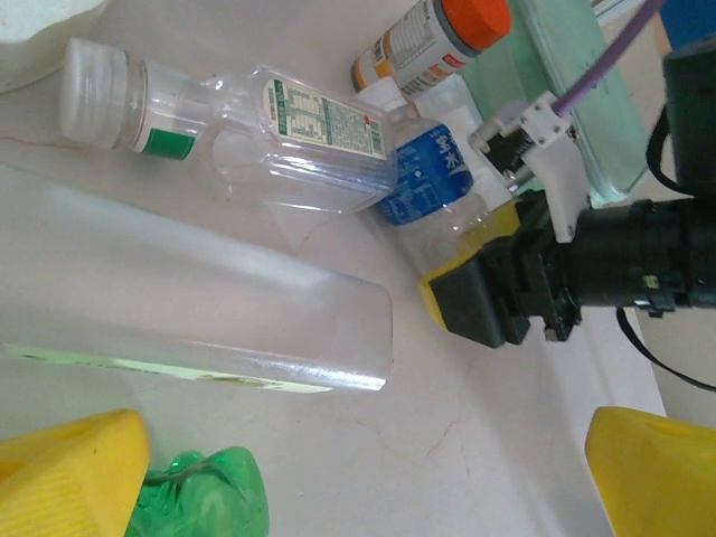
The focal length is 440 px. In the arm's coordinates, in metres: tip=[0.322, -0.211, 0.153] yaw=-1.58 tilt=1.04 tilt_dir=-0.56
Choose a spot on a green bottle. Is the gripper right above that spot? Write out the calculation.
Green bottle: at (203, 497)
Spot straight below the gripper: (158, 439)
Error right in the picture ~ 0.005 m
Error up in the picture ~ -0.019 m
Picture right, in the arm's axes = (cos(yaw), sin(yaw)) = (cos(-1.58), sin(-1.58)) = (-0.009, -1.000)
Picture up, in the arm's axes = (-sin(yaw), cos(yaw)) = (1.000, -0.009)
Move = error right * picture right + error up * picture up = 0.005 * (-0.009, -1.000) + (-0.019) * (1.000, -0.009) = (-0.019, -0.005) m
Goal = tip + move = (0.322, -0.211) + (-0.019, -0.005) = (0.303, -0.216) m
Distance to move = sqrt((-0.019)**2 + (-0.005)**2) = 0.01965 m
Lined up (within 0.02 m)? 0.01965 < 0.02, so yes
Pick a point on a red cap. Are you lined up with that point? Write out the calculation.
Red cap: at (478, 19)
Spot straight below the gripper: (158, 439)
Error right in the picture ~ 0.114 m
Error up in the picture ~ 0.235 m
Picture right, in the arm's axes = (cos(yaw), sin(yaw)) = (cos(-1.58), sin(-1.58)) = (-0.009, -1.000)
Picture up, in the arm's axes = (-sin(yaw), cos(yaw)) = (1.000, -0.009)
Move = error right * picture right + error up * picture up = 0.114 * (-0.009, -1.000) + 0.235 * (1.000, -0.009) = (0.234, -0.116) m
Goal = tip + move = (0.322, -0.211) + (0.234, -0.116) = (0.556, -0.327) m
Distance to move = sqrt(0.234**2 + (-0.116)**2) = 0.261 m
Lined up (within 0.02 m)? 0.261 >= 0.02, so no
